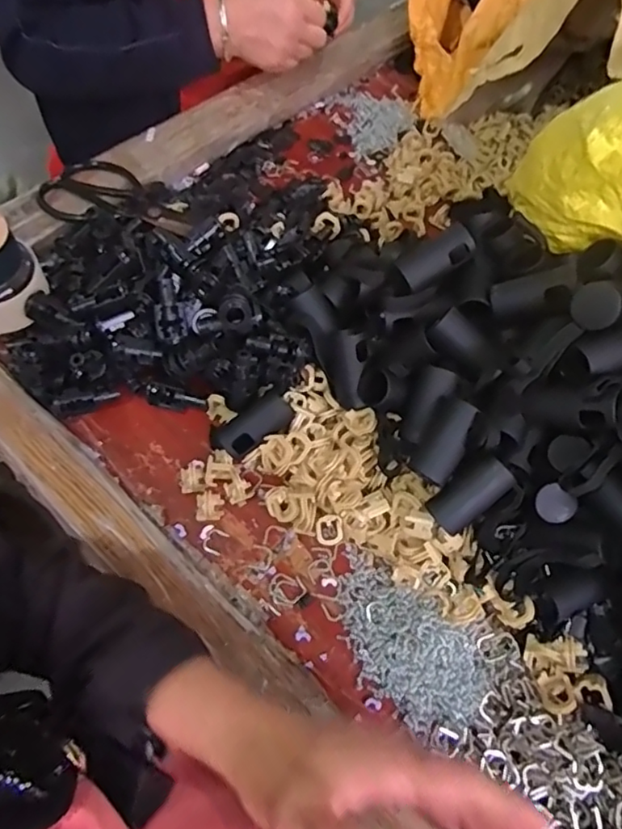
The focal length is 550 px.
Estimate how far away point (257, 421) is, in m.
0.444
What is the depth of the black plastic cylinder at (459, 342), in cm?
42.2
